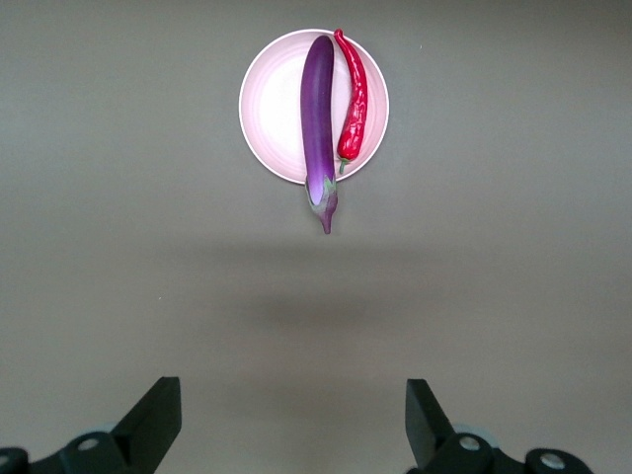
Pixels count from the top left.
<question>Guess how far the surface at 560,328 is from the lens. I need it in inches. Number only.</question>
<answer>22.3</answer>
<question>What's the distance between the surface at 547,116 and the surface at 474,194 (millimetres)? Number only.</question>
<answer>142</answer>
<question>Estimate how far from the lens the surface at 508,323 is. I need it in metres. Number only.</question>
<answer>0.567</answer>
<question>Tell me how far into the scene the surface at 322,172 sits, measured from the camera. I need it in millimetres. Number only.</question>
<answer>475</answer>
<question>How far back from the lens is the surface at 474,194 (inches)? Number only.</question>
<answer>21.2</answer>
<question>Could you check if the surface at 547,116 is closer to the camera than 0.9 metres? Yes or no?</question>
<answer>Yes</answer>
